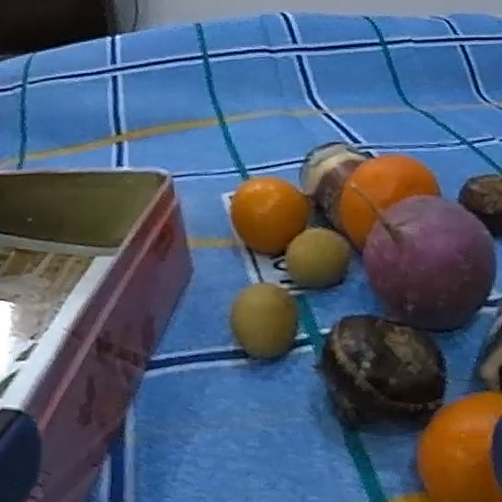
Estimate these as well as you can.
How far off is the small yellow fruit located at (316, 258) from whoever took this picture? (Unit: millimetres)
about 227 mm
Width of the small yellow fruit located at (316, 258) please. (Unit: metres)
about 0.027 m
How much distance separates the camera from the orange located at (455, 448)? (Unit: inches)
about 5.2 in
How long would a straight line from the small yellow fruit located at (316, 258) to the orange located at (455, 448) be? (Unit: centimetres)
about 11.1 cm
